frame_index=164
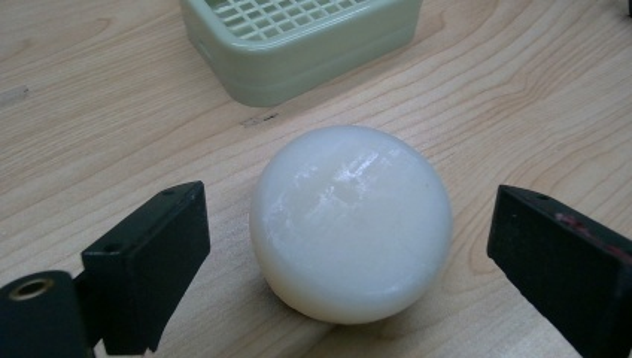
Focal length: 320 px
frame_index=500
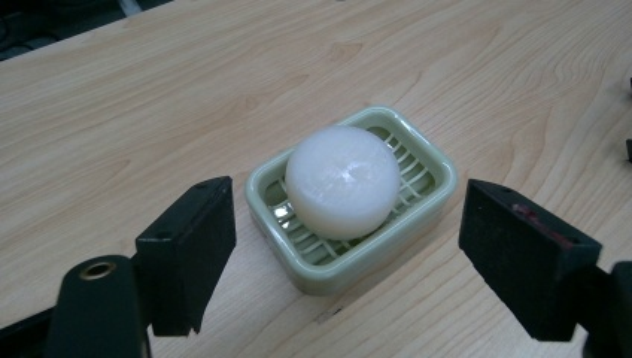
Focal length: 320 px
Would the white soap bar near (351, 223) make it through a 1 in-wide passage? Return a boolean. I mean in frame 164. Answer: False
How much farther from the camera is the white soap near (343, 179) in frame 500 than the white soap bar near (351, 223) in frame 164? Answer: 3.1 in.
